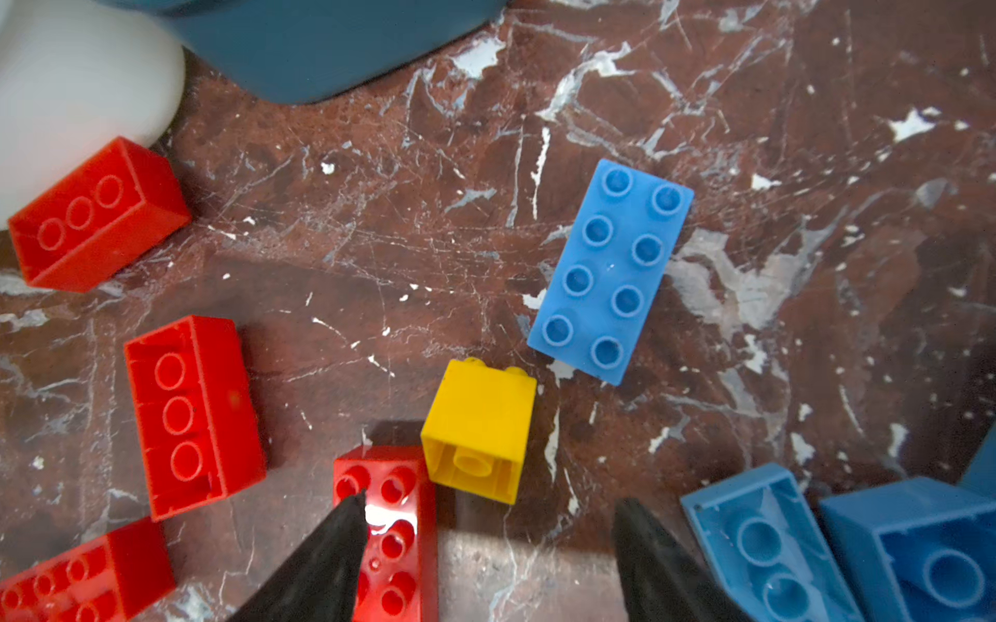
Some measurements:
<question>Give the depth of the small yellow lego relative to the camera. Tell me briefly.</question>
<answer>108 millimetres.</answer>
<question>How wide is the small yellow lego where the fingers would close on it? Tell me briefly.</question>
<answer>Approximately 32 millimetres.</answer>
